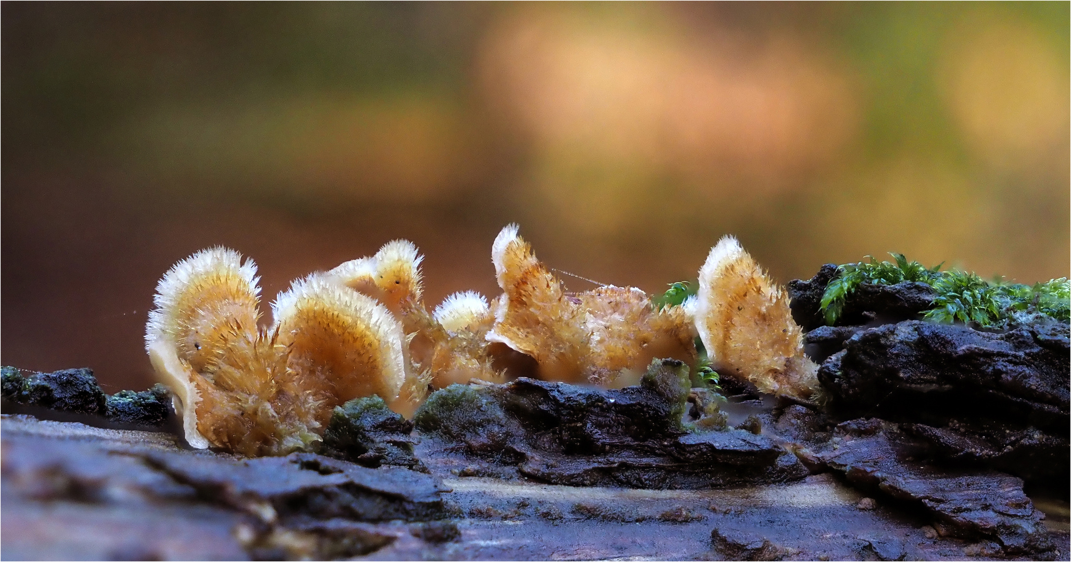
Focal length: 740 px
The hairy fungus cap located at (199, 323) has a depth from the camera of 7.6 cm.
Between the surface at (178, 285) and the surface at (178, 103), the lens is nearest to the surface at (178, 285).
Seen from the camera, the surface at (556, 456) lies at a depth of 7.6 cm.
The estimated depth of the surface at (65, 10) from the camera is 10.2 cm.
